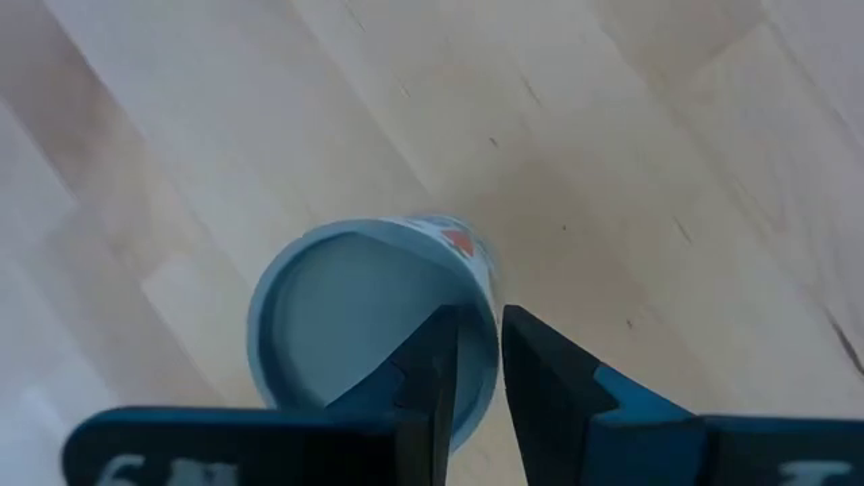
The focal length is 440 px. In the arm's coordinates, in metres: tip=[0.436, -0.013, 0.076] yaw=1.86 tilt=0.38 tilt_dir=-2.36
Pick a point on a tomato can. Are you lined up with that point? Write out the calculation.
Tomato can: at (367, 317)
Where the gripper would land: (476, 322)
Gap right in the picture: about -0.030 m
Gap up in the picture: about 0.001 m
Picture right, in the arm's axes = (cos(yaw), sin(yaw)) = (cos(1.86), sin(1.86)) = (-0.285, 0.958)
Picture up, in the arm's axes = (-sin(yaw), cos(yaw)) = (-0.958, -0.285)
Move = gap right * picture right + gap up * picture up = -0.030 * (-0.285, 0.958) + 0.001 * (-0.958, -0.285) = (0.008, -0.029) m
New position = tip + move = (0.436, -0.013) + (0.008, -0.029) = (0.444, -0.042) m
Length of the move = sqrt(0.008^2 + (-0.029)^2) = 0.030 m
Lined up (within 0.02 m)? 0.030 >= 0.02, so no
